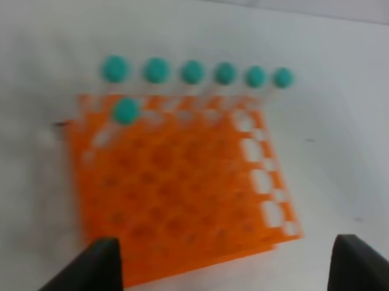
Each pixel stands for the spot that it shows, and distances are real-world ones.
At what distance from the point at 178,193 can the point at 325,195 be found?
0.236m

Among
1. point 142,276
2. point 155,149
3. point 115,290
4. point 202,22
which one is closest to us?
point 115,290

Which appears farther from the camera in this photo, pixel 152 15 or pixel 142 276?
pixel 152 15

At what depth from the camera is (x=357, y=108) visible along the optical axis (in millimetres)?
704

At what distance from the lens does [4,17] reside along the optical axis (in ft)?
1.580

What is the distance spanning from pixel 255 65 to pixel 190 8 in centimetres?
11.6

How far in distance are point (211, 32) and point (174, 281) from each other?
0.345 metres

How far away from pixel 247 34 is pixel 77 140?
0.328m

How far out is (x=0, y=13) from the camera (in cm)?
48.2

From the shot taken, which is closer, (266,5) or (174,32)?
(174,32)

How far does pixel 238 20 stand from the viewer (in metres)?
0.663

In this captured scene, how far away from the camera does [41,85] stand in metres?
0.464

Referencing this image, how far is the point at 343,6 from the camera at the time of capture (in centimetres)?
74.7

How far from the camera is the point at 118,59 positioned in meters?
0.376

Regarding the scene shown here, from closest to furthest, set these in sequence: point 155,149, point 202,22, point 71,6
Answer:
point 155,149, point 71,6, point 202,22

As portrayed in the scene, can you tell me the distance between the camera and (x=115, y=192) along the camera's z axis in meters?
0.412

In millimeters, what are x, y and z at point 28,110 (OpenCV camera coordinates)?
(-157, -33, 445)

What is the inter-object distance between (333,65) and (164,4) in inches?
11.56

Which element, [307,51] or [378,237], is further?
[307,51]

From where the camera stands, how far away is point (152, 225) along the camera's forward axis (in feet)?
1.332

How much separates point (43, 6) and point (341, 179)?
0.425 m

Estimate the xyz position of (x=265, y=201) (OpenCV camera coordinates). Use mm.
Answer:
(81, 64, 516)

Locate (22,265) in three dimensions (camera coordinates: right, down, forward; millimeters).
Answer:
(-139, 98, 378)
